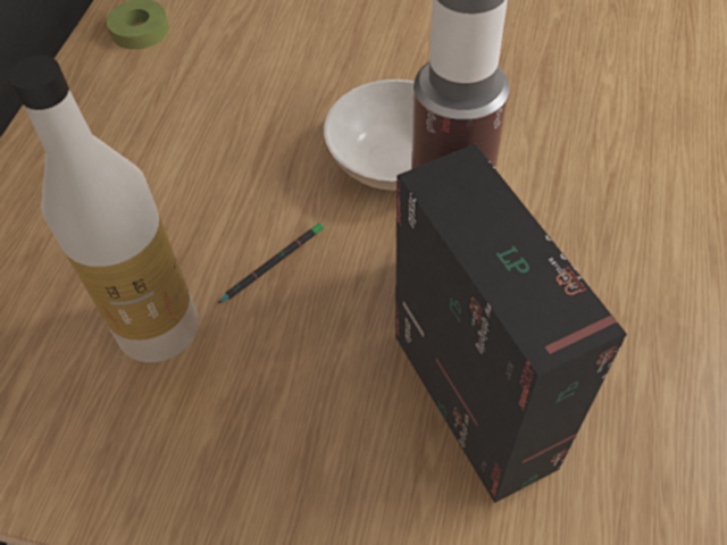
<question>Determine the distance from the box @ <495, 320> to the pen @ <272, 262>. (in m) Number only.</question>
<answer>0.333</answer>
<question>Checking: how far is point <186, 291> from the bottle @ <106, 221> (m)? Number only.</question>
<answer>0.148</answer>
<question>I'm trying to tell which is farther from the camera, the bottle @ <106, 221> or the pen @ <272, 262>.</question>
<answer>pen</answer>
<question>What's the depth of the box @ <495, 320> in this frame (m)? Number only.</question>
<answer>0.461</answer>
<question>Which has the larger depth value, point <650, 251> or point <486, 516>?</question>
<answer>point <650, 251></answer>
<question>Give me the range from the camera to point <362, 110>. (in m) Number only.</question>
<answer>0.834</answer>
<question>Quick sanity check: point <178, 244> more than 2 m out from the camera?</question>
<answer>no</answer>
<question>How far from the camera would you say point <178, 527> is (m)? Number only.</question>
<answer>0.614</answer>
